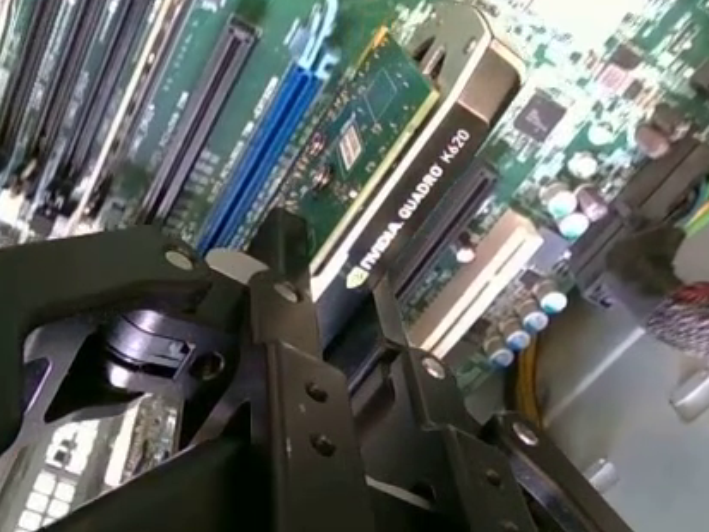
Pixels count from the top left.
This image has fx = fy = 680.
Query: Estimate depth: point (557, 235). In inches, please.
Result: Around 8.6 inches
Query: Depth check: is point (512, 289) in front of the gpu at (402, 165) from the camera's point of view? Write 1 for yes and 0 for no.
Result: 0
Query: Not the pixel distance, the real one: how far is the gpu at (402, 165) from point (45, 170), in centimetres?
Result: Around 12.3 centimetres
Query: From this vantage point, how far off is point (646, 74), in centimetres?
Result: Around 20.1 centimetres
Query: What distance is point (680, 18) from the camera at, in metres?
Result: Around 0.193 metres
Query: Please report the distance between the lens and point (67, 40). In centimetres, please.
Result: Around 17.9 centimetres
